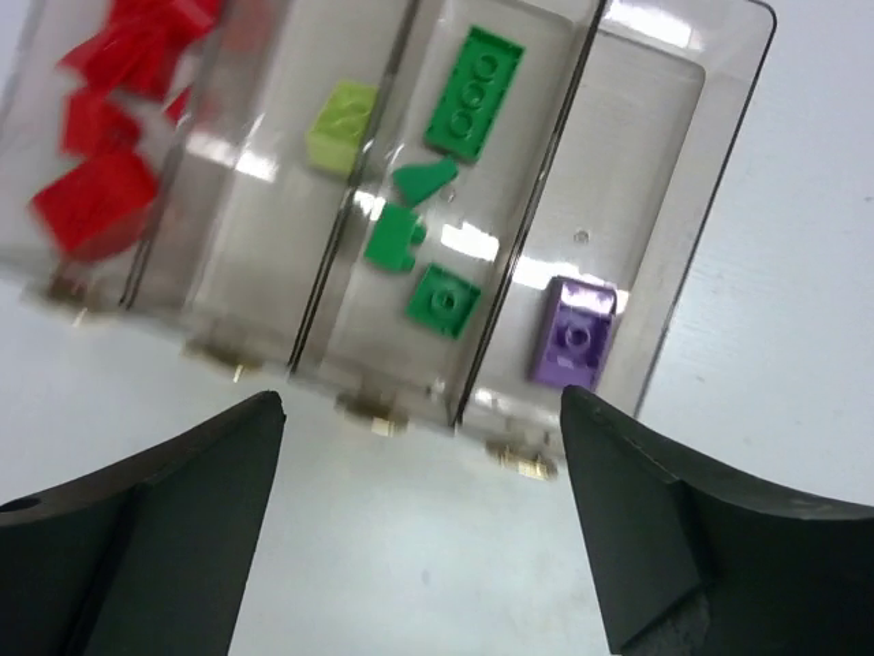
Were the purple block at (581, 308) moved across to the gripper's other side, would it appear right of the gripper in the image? no
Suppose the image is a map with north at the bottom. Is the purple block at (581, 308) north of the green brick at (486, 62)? yes
